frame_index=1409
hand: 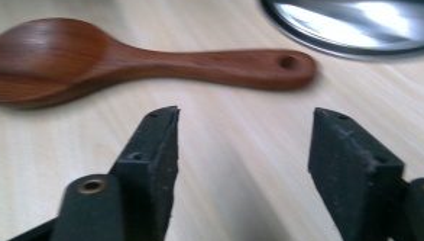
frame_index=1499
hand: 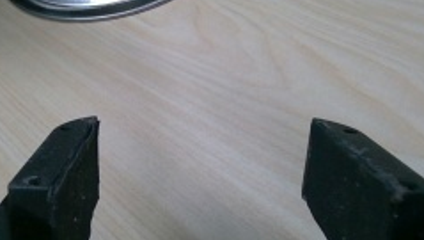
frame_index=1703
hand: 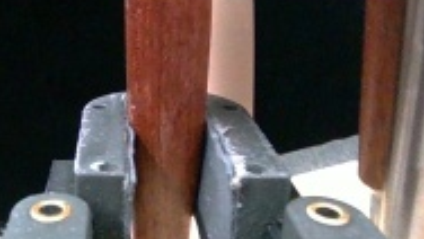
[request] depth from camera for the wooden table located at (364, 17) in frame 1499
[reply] 18.3 centimetres
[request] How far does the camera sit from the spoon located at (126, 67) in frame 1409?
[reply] 18.3 centimetres
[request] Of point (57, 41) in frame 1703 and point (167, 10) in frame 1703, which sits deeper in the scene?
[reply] point (57, 41) in frame 1703
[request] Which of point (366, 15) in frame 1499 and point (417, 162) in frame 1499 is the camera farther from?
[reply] point (366, 15) in frame 1499
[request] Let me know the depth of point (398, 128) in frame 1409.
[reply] 15.2 centimetres
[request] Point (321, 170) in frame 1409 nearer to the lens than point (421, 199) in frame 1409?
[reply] no
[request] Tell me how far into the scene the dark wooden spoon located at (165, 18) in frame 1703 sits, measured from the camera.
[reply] 8.1 centimetres
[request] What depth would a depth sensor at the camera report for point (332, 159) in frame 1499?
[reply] 8.9 centimetres
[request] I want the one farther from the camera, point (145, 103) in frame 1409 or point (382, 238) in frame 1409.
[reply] point (145, 103) in frame 1409
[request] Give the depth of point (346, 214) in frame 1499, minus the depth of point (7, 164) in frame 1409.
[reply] -8.4 centimetres
